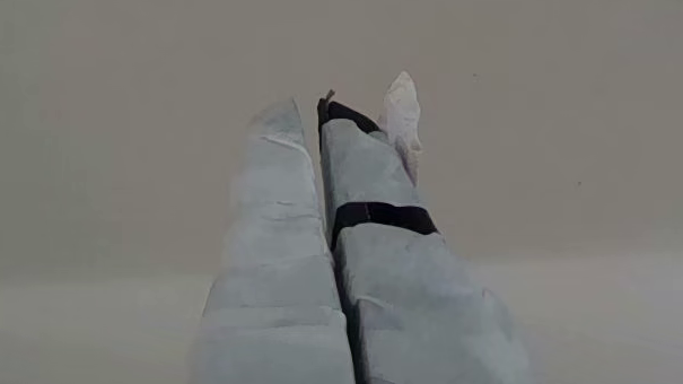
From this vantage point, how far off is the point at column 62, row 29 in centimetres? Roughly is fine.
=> around 21 centimeters
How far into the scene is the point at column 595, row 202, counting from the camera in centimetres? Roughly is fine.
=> around 22 centimeters
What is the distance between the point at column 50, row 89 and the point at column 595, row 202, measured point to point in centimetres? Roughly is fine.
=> around 16 centimeters
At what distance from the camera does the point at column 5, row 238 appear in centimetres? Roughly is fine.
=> around 19 centimeters
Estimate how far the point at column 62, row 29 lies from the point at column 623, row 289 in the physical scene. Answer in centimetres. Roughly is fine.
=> around 18 centimeters
